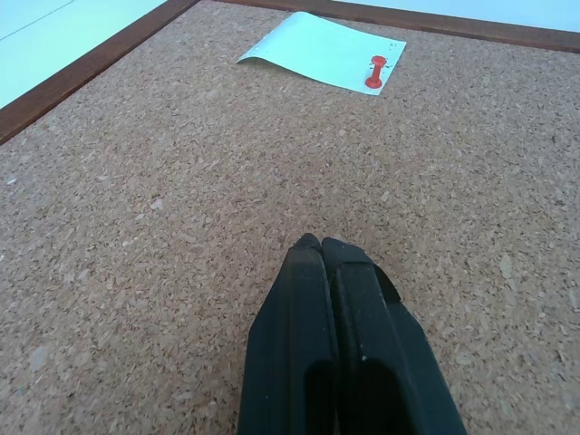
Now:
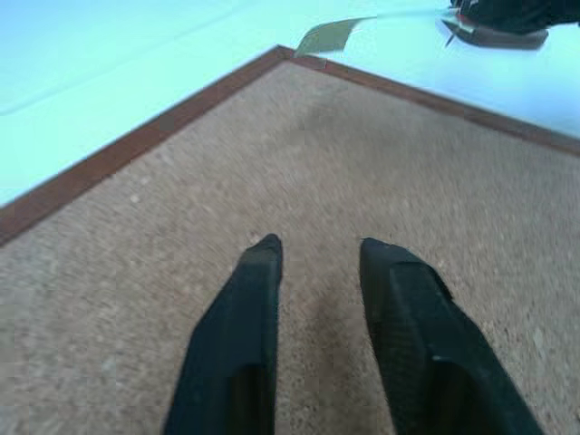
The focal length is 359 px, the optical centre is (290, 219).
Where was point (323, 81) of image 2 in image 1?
[245, 14]
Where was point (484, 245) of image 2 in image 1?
[440, 165]
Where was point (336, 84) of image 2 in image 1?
[261, 15]
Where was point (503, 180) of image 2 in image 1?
[460, 89]
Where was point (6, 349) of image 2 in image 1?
out of view
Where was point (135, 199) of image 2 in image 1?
[12, 181]
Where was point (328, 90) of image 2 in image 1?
[251, 22]
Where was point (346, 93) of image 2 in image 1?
[273, 23]
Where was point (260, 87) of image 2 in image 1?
[171, 32]
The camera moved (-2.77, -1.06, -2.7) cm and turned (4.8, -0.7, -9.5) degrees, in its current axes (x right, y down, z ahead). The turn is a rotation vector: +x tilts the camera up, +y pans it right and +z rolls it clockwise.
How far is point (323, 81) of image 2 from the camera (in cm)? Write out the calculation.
In image 1: (245, 14)
Lens distortion: small
Without the rotation = (245, 14) rotated by (-4.8, 0.7, 9.5) degrees = (282, 48)
Disparity in x = 282 - 323 = -41 px
Pixels from centre = 282 - 290 = -8 px
Depth = (focal length · move right - pixels from centre · move ahead) / disparity = (359 · (-2.77) - (-8) · (-2.7)) / (-41) = (-994.43 - 21.6) / (-41) = -1016.03 / (-41) = 24.8 cm
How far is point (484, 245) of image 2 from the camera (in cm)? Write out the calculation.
In image 1: (440, 165)
Lens distortion: small
Without the rotation = (440, 165) rotated by (-4.8, 0.7, 9.5) degrees = (449, 221)
Disparity in x = 449 - 484 = -35 px
Pixels from centre = 449 - 290 = 159 px
Depth = (focal length · move right - pixels from centre · move ahead) / disparity = (359 · (-2.77) - 159 · (-2.7)) / (-35) = (-994.43 - (-429.3)) / (-35) = -565.13 / (-35) = 16.1 cm
